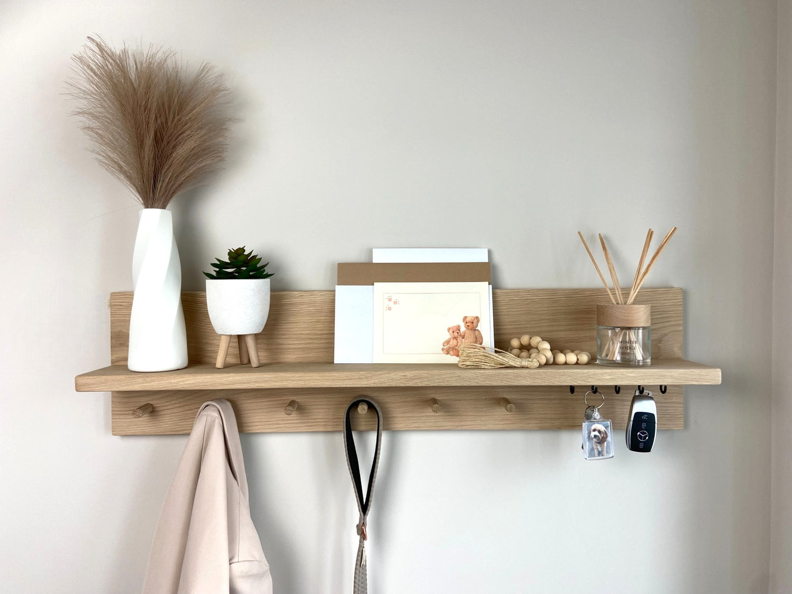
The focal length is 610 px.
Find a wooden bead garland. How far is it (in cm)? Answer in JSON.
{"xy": [546, 351], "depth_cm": 85.1}
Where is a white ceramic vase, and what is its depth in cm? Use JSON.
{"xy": [157, 297], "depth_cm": 82.5}
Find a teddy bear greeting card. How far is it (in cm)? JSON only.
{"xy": [429, 320], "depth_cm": 89.3}
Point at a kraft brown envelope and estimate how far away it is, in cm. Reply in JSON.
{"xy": [413, 272], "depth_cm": 91.0}
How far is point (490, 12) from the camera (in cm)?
93.1
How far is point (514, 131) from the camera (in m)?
0.934
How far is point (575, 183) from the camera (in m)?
0.935
